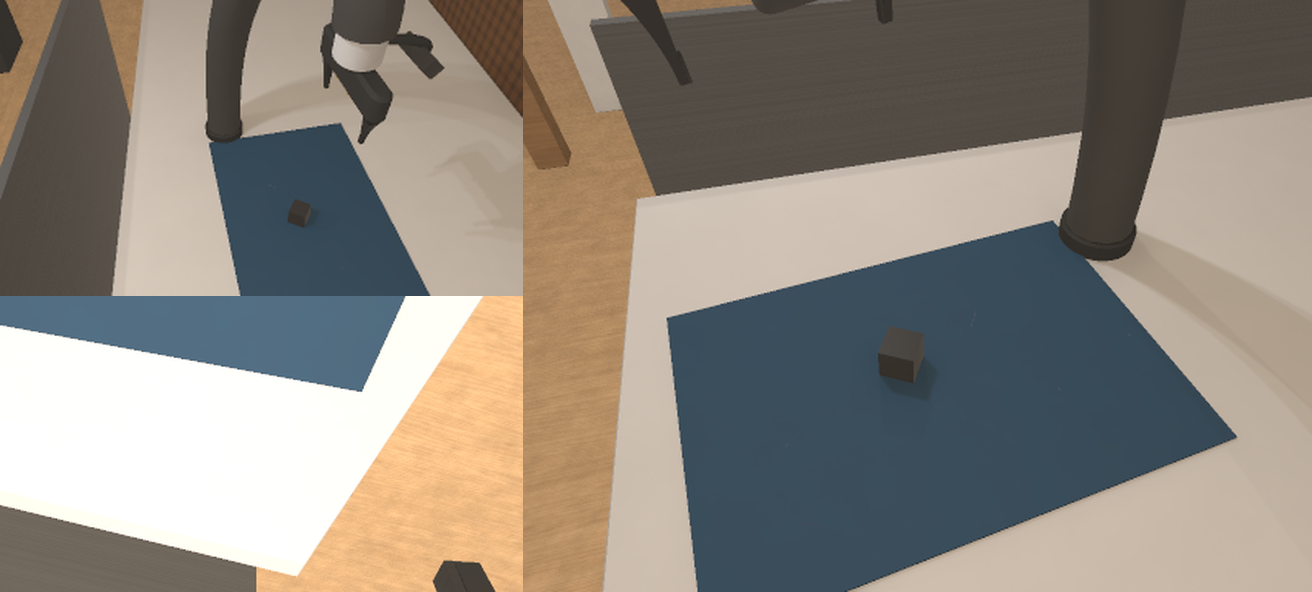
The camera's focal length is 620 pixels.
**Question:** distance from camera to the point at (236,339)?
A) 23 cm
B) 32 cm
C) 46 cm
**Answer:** C)

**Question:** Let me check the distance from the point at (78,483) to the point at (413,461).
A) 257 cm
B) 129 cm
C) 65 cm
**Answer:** B)

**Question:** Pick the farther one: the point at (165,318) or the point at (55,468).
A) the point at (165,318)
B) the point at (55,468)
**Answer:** B)

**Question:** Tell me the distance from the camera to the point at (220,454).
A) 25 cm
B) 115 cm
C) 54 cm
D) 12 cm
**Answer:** C)

